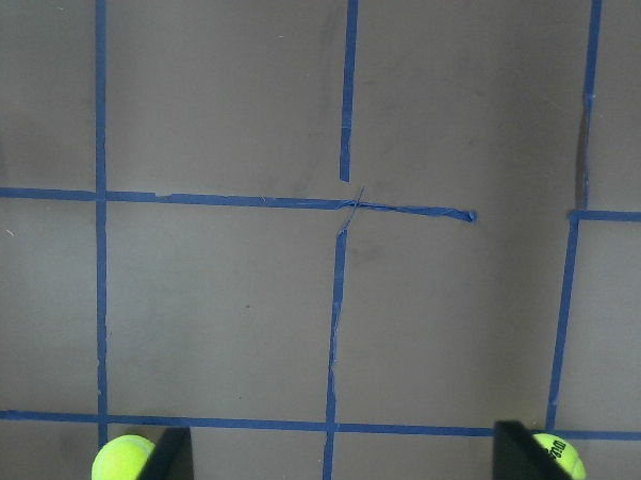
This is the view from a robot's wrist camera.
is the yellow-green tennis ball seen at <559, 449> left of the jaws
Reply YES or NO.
NO
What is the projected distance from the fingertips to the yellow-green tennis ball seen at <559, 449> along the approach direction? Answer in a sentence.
The approach-axis offset between the TCP and the yellow-green tennis ball seen at <559, 449> is 32.5 centimeters.
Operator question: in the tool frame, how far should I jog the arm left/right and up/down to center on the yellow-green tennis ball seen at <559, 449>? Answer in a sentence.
The sideways and vertical offset from the gripper's axis to the yellow-green tennis ball seen at <559, 449> is 24.6 centimeters to the right and 17.2 centimeters down.
